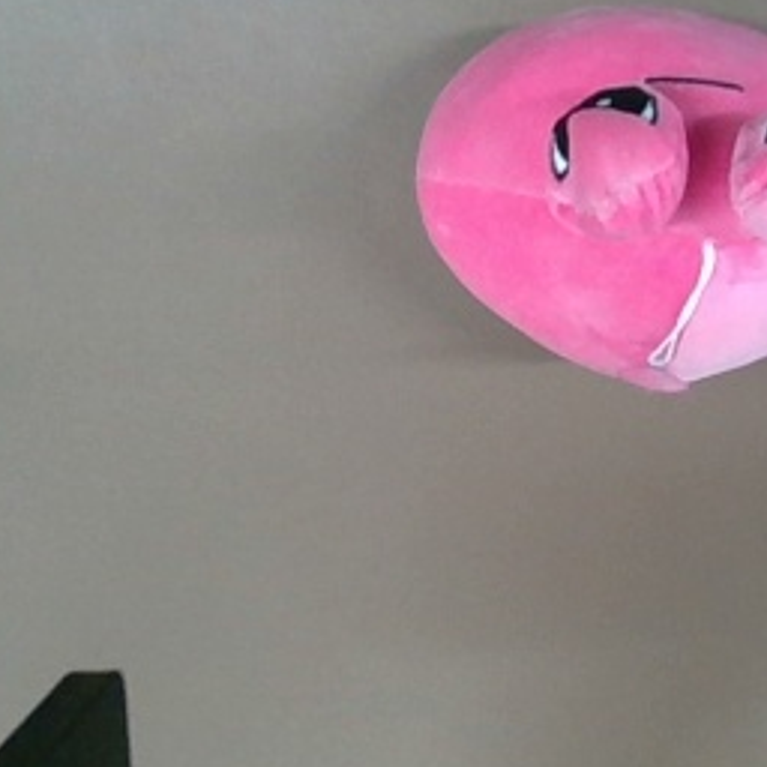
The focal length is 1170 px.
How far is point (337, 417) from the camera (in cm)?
57.4
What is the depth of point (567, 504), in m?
0.587
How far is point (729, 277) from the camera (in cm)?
41.2
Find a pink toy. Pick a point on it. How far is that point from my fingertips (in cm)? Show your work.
Where the fingertips would meet: at (469, 745), depth ≈ 16.4 cm
Pink toy: at (657, 190), depth ≈ 35.3 cm
Forward = object depth − fingertip depth = 35.3 − 16.4 = 18.9 cm
Right of the fingertips ≈ 4.5 cm
Down from the fingertips ≈ -9.7 cm
Straight-line distance = √(forward² + right² + down²) = √(18.9² + 4.5² + (-9.7)²) = 21.7 cm
